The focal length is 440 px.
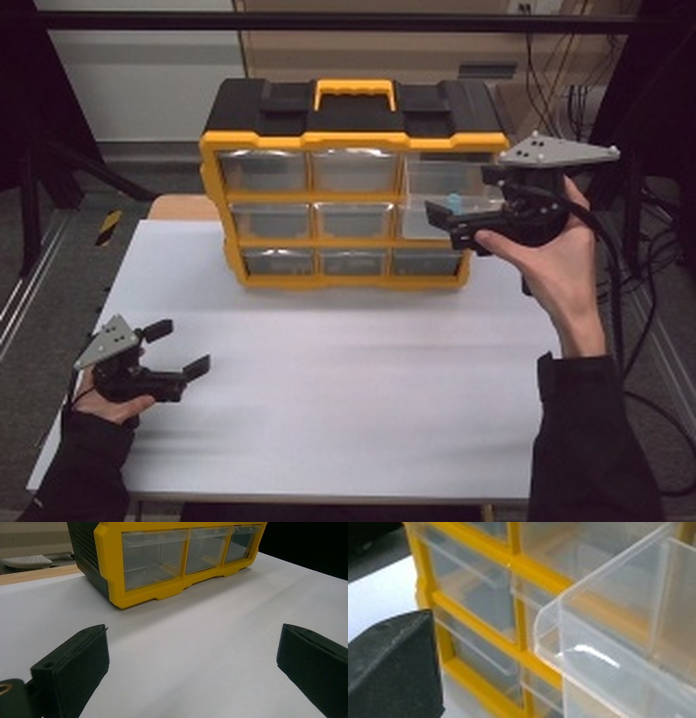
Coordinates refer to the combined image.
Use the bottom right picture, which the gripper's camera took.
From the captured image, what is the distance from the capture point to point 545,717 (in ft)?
1.369

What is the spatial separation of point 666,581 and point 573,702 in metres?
0.069

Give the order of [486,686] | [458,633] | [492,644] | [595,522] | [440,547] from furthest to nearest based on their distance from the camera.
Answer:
[486,686]
[458,633]
[492,644]
[440,547]
[595,522]

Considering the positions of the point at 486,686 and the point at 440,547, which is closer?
the point at 440,547

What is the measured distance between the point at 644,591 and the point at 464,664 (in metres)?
0.335

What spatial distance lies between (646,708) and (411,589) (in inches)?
22.03

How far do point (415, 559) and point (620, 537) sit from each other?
24.1 cm

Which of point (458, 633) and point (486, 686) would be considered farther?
point (486, 686)

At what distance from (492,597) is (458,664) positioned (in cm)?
15.8

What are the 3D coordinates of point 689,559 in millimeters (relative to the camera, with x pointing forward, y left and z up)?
(175, -70, 25)

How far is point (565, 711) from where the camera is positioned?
185 mm

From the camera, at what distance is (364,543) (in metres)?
1.670

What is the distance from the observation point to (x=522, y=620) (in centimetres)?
34.8

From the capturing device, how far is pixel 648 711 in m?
0.120

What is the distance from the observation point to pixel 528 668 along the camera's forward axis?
0.369 m

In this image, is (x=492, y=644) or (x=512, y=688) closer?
(x=492, y=644)

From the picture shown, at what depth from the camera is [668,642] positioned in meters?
0.223

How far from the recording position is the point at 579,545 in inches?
10.22

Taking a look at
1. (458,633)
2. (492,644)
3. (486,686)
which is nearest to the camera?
(492,644)

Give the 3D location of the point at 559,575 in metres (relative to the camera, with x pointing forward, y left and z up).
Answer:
(0.287, -0.025, 0.029)

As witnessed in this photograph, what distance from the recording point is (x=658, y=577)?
19.0 cm

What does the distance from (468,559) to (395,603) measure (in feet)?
1.011

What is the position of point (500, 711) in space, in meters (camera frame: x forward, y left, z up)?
(0.449, 0.018, -0.090)
